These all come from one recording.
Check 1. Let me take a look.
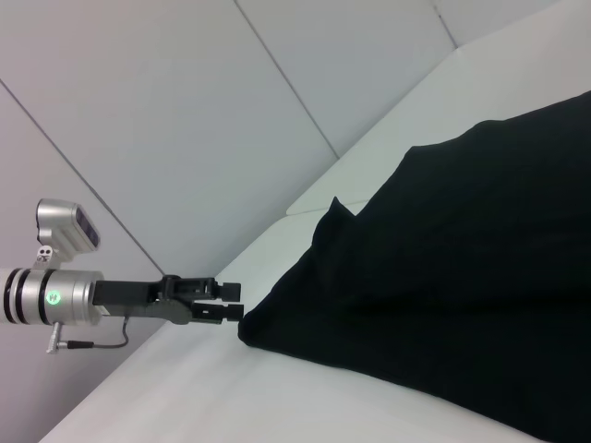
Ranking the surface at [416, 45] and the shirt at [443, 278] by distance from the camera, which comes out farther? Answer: The surface at [416, 45] sits farther back.
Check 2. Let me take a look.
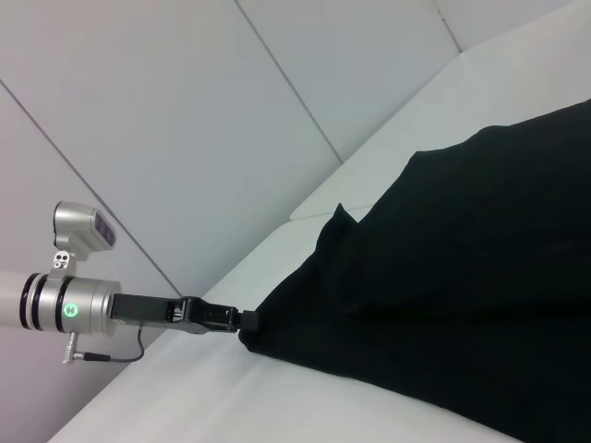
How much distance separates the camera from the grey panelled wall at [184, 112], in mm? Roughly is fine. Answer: I'd say 977 mm.
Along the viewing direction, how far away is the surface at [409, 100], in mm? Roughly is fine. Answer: Estimated at 1205 mm.
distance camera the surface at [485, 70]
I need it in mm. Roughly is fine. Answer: About 1028 mm from the camera.
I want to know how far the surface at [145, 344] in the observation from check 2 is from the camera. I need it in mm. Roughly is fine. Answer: Roughly 934 mm.
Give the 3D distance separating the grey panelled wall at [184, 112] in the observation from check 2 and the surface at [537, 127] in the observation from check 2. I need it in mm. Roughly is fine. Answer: That's roughly 580 mm.
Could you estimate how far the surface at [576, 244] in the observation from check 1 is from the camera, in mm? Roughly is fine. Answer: It's about 412 mm away.
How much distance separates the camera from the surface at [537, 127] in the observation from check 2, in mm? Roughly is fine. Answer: Depth: 658 mm.
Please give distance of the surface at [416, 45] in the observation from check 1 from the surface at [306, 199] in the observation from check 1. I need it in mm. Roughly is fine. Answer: That's roughly 475 mm.
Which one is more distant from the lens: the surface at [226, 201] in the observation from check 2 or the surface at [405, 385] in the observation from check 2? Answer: The surface at [226, 201] in the observation from check 2 sits farther back.
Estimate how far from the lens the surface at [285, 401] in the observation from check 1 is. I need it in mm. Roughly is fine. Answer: Approximately 472 mm.
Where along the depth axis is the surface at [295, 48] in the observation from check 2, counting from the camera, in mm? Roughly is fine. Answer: Close to 1076 mm.
